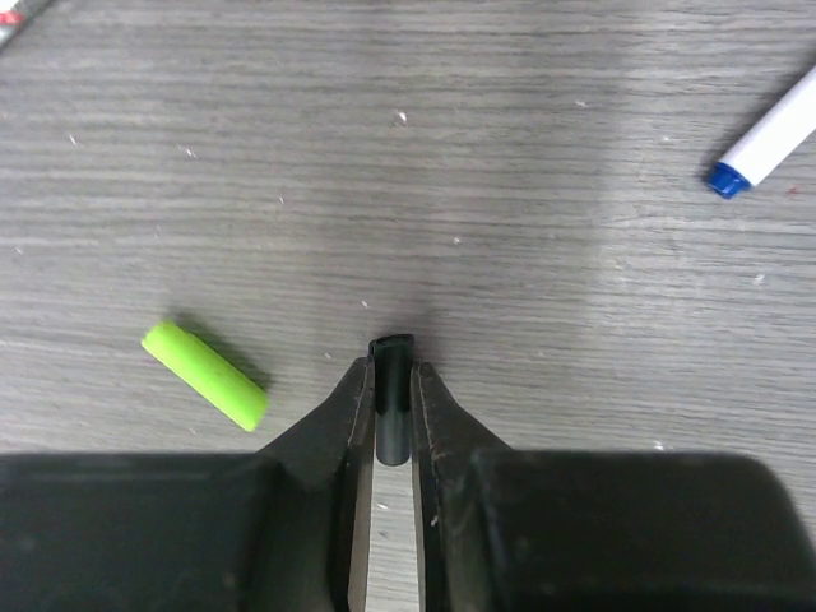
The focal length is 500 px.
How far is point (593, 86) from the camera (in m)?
0.121
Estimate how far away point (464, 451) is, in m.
0.081
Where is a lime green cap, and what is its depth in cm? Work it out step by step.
Position in the image: (204, 374)
Opposite edges: (152, 327), (263, 417)
Size in the image = sqrt((263 - 152)**2 + (417 - 327)**2) = 143 px
Real size ~ 4.3 cm
Distance from the camera = focal length * real size / size in the image = 500 * 4.3 / 143 = 15.0 cm
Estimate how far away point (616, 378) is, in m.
0.145
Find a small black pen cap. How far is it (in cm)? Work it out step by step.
Position in the image: (392, 378)
Opposite edges: (391, 335), (391, 466)
Size in the image = 466 - 335 = 131 px
Real size ~ 3.8 cm
Distance from the camera = focal length * real size / size in the image = 500 * 3.8 / 131 = 14.5 cm
